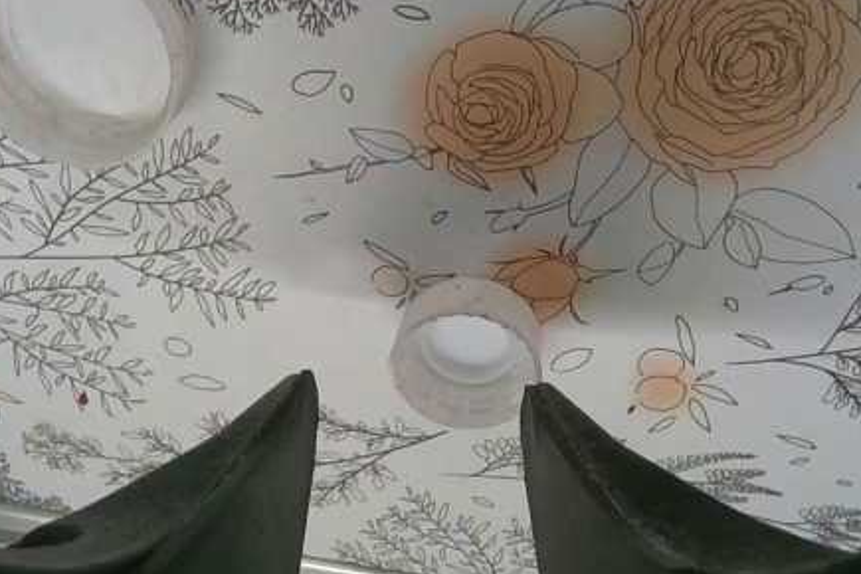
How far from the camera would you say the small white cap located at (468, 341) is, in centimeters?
15.5
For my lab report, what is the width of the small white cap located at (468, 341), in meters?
0.030
